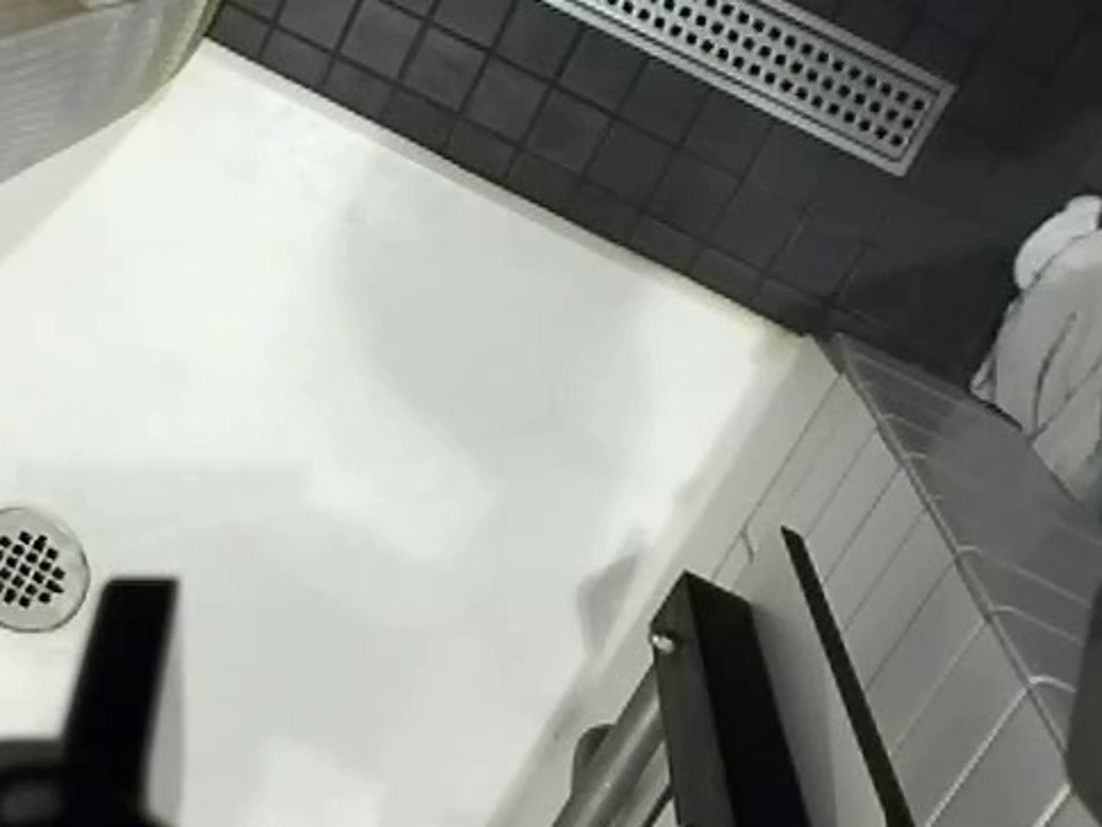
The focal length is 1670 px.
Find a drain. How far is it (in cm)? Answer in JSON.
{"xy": [26, 572], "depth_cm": 148.6}
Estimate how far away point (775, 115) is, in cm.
121.9
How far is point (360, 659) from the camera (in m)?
1.436
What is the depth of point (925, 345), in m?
1.245
